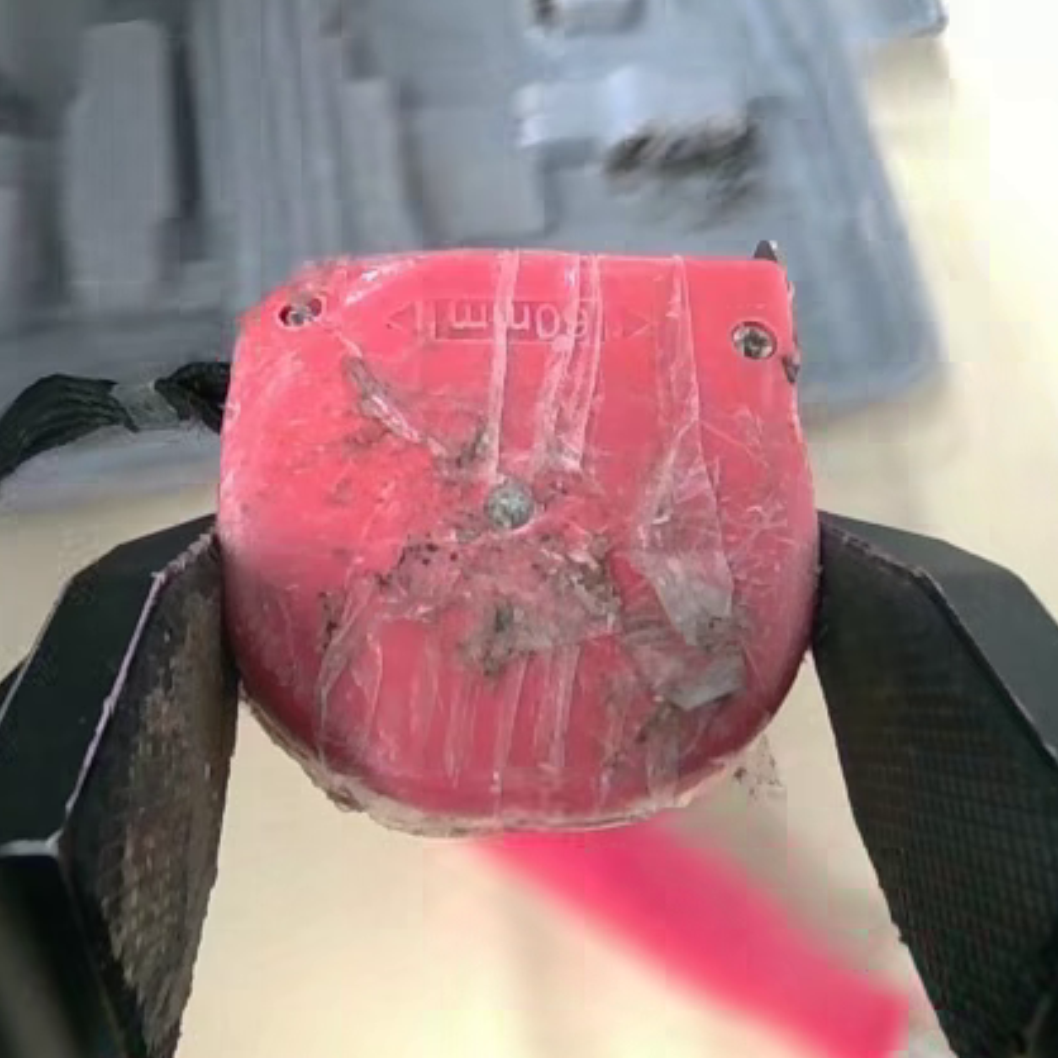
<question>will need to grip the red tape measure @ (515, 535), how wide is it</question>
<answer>55 millimeters</answer>
